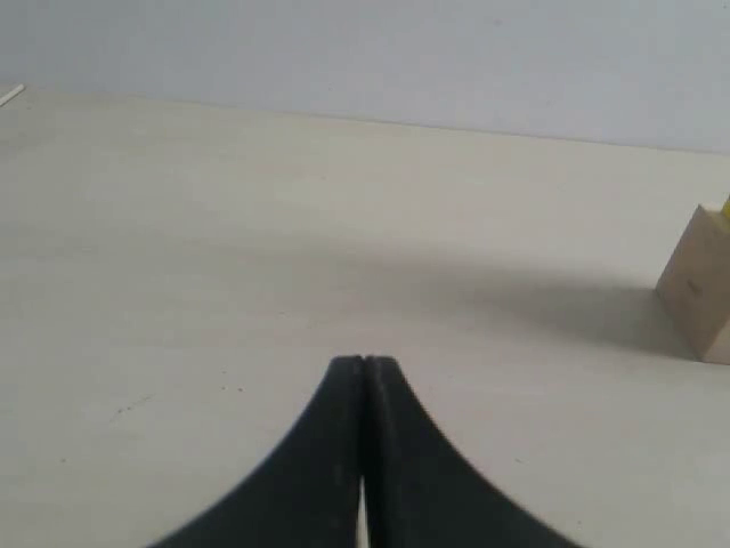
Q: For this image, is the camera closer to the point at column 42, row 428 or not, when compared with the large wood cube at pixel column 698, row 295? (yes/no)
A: Yes.
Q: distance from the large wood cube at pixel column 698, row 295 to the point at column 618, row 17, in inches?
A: 13.3 inches.
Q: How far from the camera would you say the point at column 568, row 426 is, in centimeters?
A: 33.3 centimeters.
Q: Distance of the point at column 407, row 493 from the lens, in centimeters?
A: 6.9 centimeters.
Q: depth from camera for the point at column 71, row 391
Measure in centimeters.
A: 32.1 centimeters.
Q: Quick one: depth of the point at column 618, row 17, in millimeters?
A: 588 millimeters.
